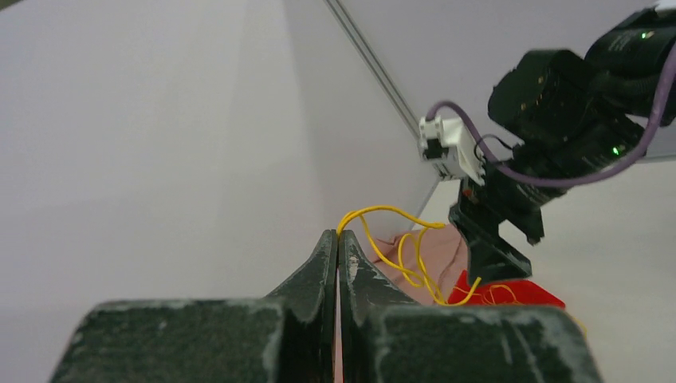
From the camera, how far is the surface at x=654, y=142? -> Roughly 0.753 meters.
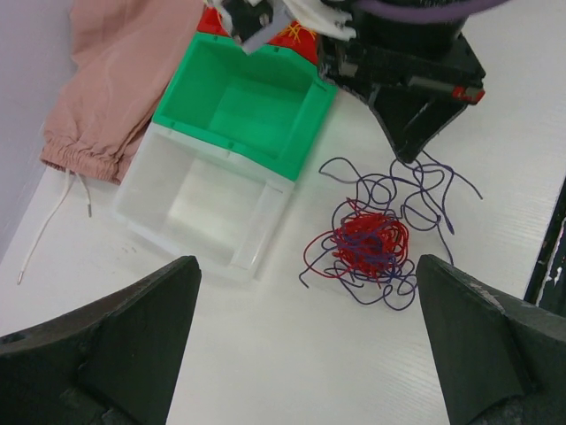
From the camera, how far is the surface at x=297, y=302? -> Roughly 0.407 meters.
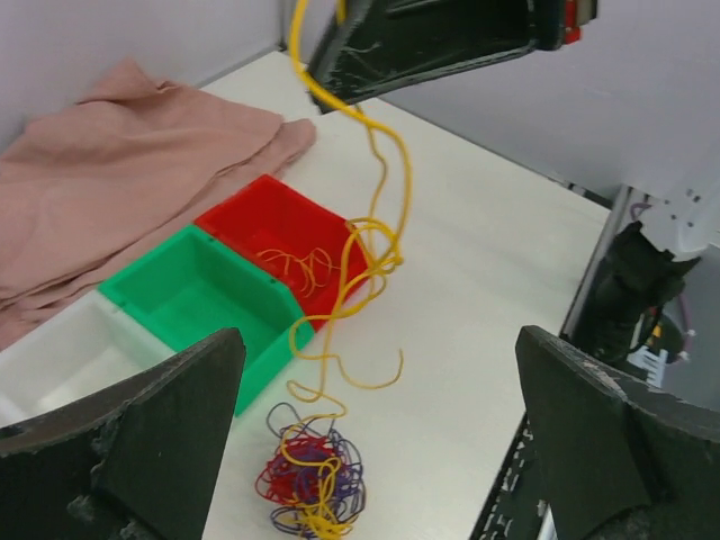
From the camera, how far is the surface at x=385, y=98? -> Roughly 0.987 meters.
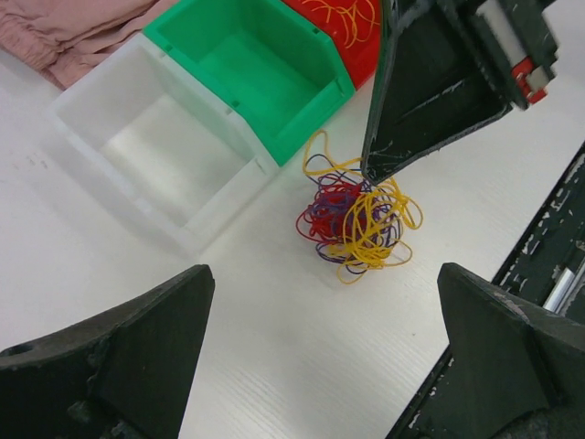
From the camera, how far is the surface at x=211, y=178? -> Roughly 0.431 meters.
